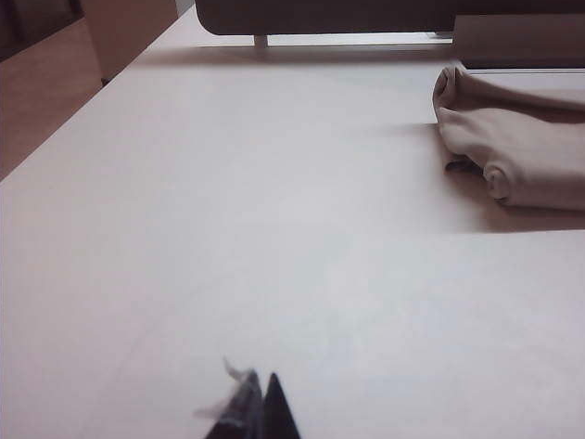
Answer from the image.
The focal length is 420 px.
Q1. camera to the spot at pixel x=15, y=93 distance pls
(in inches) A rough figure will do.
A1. 103

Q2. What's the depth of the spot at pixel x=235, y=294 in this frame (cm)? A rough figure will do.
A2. 28

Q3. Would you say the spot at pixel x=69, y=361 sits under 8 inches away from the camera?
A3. Nope.

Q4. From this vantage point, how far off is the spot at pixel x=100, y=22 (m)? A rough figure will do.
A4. 2.10

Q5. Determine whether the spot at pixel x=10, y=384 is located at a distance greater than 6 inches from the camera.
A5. Yep.

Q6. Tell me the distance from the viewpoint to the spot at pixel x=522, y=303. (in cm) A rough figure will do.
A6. 26

